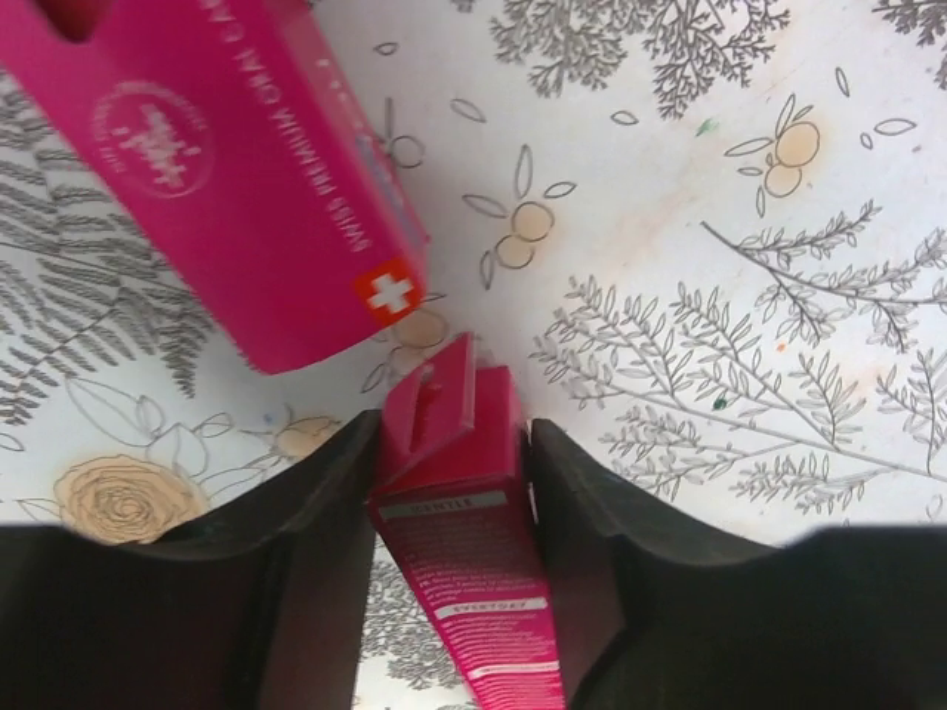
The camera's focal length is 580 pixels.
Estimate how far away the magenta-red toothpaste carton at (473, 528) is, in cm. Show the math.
Real size ≈ 3.3 cm
Edge pixels: (385, 543), (531, 519)
Size in the image = √((531 − 385)² + (543 − 519)²) = 148 px
Distance = focal length × real size / size in the image = 580 × 3.3 / 148 = 12.9 cm
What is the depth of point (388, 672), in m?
0.213
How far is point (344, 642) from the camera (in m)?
0.104
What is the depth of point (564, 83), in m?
0.116
